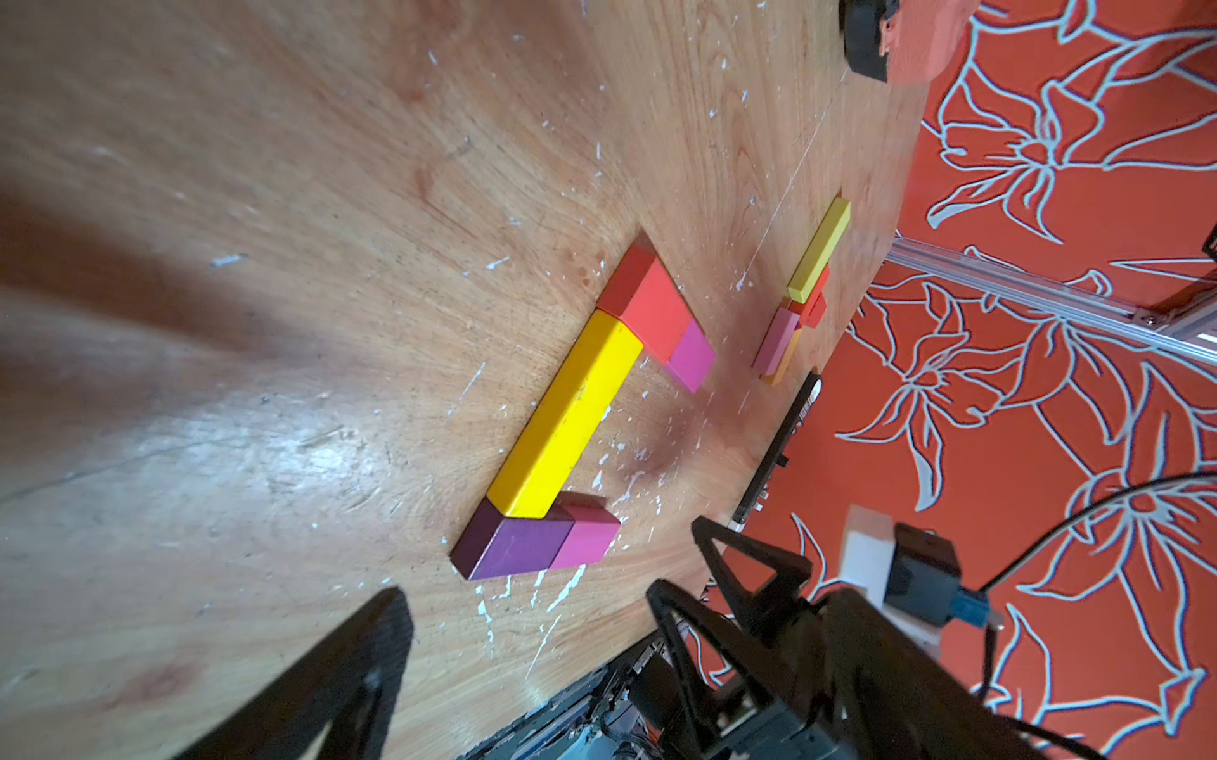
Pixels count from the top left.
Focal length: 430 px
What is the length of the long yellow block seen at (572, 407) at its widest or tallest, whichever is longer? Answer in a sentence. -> The actual length of the long yellow block seen at (572, 407) is close to 3.5 inches.
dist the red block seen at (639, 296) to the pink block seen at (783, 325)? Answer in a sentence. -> Measured point to point, the red block seen at (639, 296) and the pink block seen at (783, 325) are 10.1 inches apart.
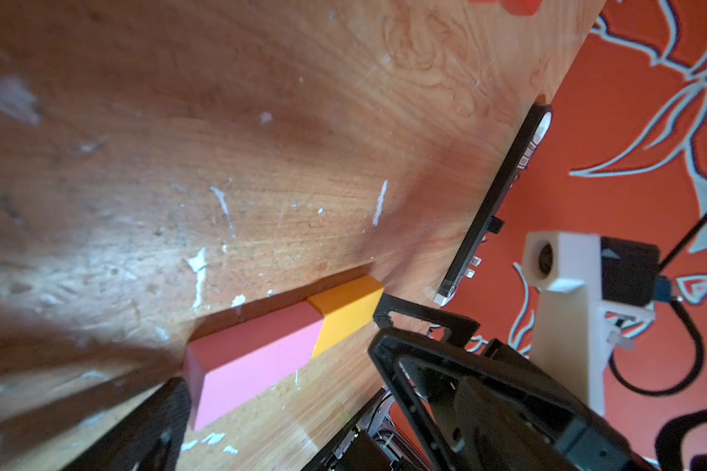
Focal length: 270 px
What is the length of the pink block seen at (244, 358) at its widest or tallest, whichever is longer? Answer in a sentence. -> The actual length of the pink block seen at (244, 358) is close to 2.4 inches.
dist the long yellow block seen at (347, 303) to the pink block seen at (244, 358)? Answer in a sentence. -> Measured point to point, the long yellow block seen at (347, 303) and the pink block seen at (244, 358) are 2.6 inches apart.
